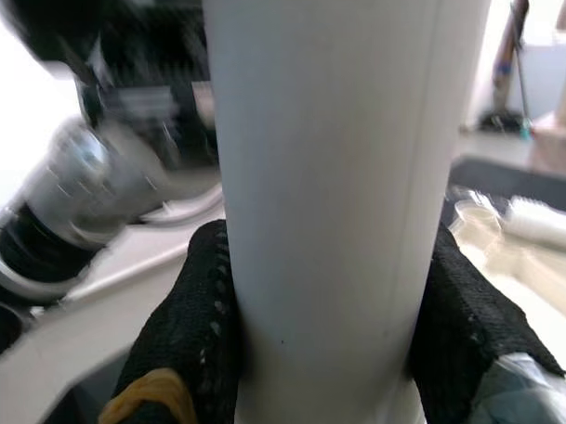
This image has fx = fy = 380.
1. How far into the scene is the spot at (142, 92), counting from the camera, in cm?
11.4
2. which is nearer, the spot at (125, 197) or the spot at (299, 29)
spot at (299, 29)
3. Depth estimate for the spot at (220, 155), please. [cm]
6.1
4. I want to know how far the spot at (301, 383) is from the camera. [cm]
6.6
